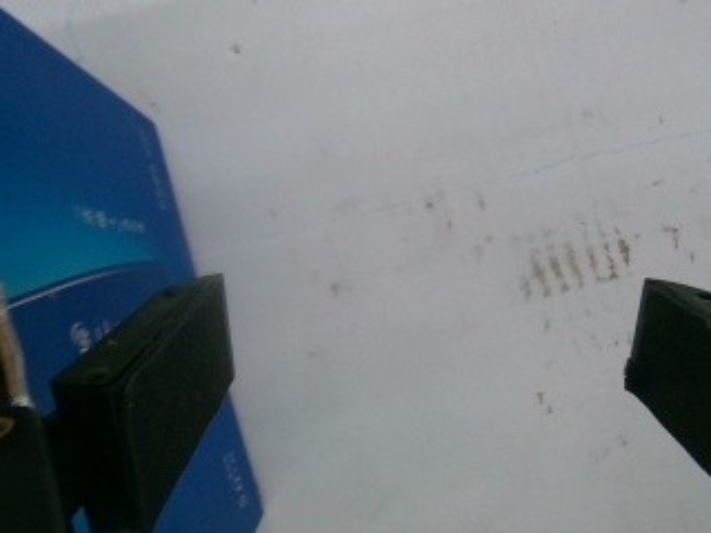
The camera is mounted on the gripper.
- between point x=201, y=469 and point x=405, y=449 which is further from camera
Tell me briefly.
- The farther one is point x=405, y=449.
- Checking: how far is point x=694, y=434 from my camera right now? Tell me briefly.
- About 0.077 m.
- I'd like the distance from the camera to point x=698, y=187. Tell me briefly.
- About 0.290 m.
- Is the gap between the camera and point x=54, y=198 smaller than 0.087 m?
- No.
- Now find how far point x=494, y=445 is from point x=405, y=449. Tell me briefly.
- My estimate is 0.055 m.
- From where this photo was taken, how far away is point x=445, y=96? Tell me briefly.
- It's about 0.292 m away.
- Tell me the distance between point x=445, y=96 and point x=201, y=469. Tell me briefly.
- Just about 0.245 m.
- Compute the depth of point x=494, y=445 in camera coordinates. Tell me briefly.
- Estimated at 0.294 m.
